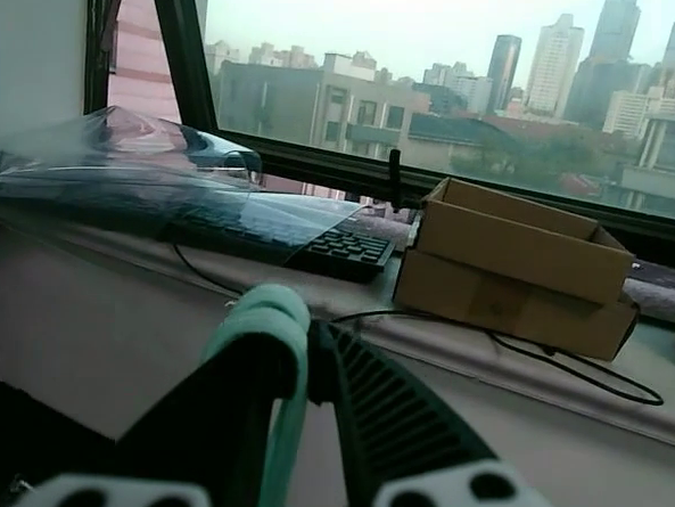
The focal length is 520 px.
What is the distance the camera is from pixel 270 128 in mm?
700

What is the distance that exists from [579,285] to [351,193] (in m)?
0.341

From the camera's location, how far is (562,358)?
14.89 inches

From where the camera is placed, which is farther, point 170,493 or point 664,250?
point 664,250

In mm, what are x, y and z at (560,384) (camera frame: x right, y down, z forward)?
(156, 91, 365)

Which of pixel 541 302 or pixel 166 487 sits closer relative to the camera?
pixel 166 487

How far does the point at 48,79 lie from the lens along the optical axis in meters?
0.599

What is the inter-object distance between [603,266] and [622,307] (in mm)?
35

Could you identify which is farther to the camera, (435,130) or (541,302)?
(435,130)

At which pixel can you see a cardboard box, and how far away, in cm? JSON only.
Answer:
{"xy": [515, 268], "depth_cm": 36.3}

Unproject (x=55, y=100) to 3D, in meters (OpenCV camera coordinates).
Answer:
(-0.339, -0.184, 0.615)

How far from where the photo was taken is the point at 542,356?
14.73 inches

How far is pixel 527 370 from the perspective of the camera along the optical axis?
369mm

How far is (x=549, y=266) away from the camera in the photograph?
0.359 metres

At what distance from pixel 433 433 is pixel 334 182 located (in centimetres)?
57.6

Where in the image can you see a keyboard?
(334, 250)

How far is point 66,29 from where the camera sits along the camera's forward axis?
600 mm

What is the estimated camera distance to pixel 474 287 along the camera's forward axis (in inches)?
14.91

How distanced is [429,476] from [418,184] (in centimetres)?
56.1
